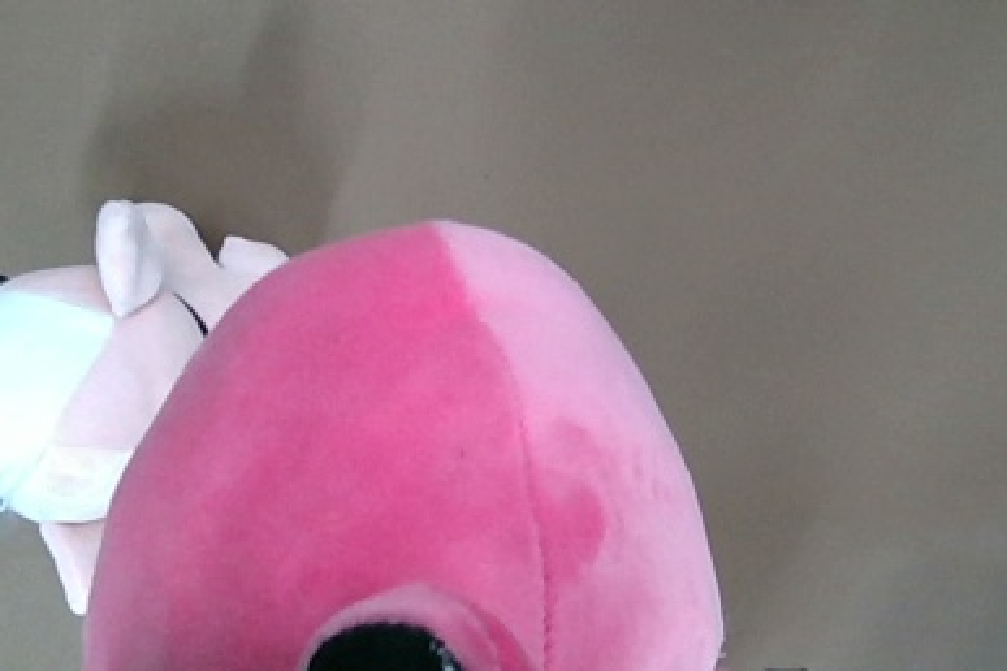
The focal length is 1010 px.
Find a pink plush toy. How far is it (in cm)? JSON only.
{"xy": [404, 500], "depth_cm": 15.5}
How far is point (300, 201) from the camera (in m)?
0.52
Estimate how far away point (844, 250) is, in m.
0.58
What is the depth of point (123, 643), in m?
0.16
